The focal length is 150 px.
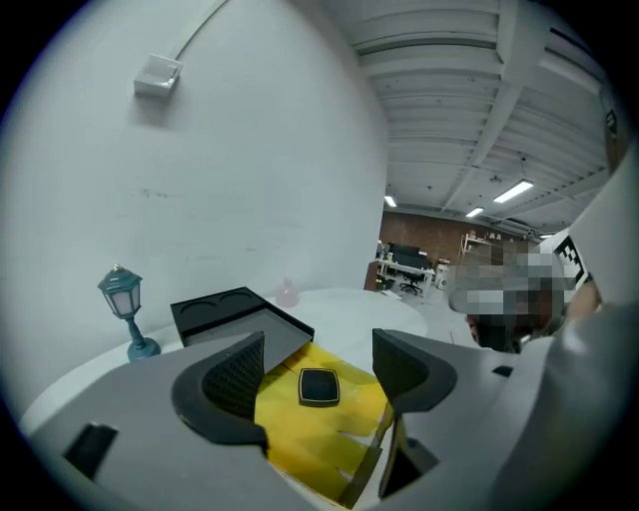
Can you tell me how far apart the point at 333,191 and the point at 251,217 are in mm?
507

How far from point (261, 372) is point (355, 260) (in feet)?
4.099

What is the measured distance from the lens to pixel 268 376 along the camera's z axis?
0.730 feet

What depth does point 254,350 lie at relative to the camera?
2.72 inches

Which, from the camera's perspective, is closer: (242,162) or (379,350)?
(379,350)

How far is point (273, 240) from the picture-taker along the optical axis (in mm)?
519

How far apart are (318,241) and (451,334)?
289.8cm

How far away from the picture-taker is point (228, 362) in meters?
0.050

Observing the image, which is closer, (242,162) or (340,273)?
(242,162)

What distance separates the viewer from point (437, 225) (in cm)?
426.7

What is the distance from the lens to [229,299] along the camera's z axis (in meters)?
0.332

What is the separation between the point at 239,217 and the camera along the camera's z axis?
0.398m

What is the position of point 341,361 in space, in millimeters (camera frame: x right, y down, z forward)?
(39, 192, 241)

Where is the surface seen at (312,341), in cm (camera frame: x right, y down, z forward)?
(-1.7, 17.3, 28.2)

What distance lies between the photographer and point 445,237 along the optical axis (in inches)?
164.33

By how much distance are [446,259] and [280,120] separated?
5819 millimetres

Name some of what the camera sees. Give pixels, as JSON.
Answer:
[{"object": "compact", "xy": [319, 385]}]
